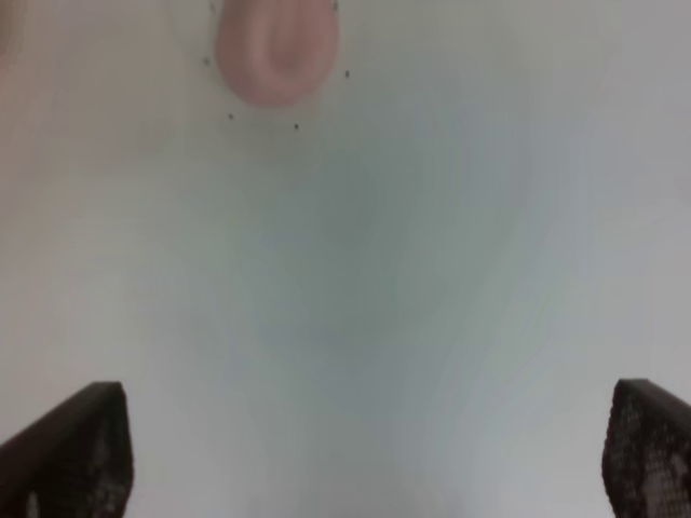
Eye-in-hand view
- Could you estimate how far the peach at (276,48) is from the camera?
- approximately 0.336 meters
- For the log: distance between the spot at (593,295) and the peach at (276,48)?
- approximately 0.209 meters
- Depth to the spot at (19,364), please.
- approximately 0.351 meters
